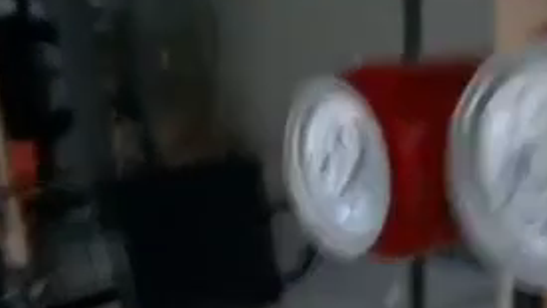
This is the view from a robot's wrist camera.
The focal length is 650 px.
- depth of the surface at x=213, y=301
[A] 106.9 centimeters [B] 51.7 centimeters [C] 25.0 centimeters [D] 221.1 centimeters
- [D]
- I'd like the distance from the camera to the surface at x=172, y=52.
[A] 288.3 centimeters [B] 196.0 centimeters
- [A]
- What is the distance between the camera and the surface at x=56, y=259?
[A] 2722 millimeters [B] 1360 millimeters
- [A]
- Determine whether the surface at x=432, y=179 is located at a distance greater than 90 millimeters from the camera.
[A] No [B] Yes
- [B]
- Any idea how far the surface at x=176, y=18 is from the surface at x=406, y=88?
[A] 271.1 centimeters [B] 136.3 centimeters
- [A]
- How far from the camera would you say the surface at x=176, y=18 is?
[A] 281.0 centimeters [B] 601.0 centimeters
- [A]
